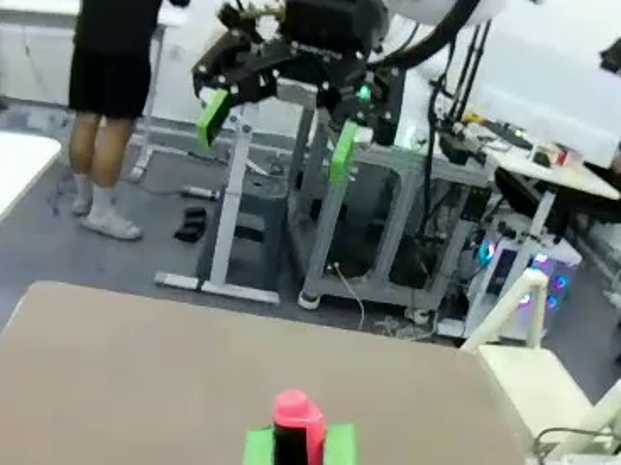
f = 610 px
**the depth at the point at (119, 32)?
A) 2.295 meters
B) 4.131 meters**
A

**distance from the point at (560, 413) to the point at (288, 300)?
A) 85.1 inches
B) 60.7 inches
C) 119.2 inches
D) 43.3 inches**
B

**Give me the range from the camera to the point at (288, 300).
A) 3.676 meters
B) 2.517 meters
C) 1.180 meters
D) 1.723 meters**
B

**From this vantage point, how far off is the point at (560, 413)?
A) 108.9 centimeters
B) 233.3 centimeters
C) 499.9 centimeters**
A

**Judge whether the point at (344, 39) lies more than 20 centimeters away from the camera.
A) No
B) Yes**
B

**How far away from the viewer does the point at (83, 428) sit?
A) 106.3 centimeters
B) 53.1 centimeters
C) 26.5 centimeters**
B

